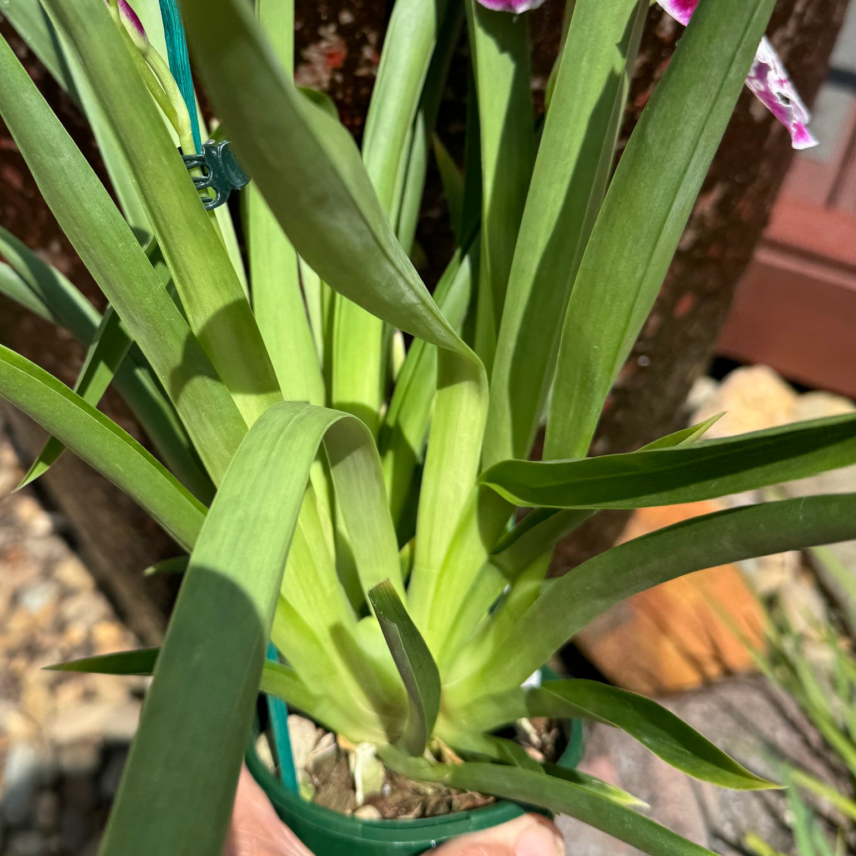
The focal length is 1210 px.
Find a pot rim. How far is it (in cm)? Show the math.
Pixel: (406, 825)
Edge pixels: (276, 807), (575, 766)
Apparent size = √((575 − 276)² + (807 − 766)²) = 302 px
Actual size ≈ 10.0 cm
Distance from the camera = focal length × actual size ÷ apparent size = 1210 × 10.0 ÷ 302 = 40.1 cm
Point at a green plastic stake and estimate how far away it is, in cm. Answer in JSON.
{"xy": [175, 36], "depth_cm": 33.5}
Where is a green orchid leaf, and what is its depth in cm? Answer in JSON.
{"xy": [261, 220], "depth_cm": 40.1}
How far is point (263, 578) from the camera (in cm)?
23.2
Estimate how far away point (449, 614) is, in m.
0.412
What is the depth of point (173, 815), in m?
0.207
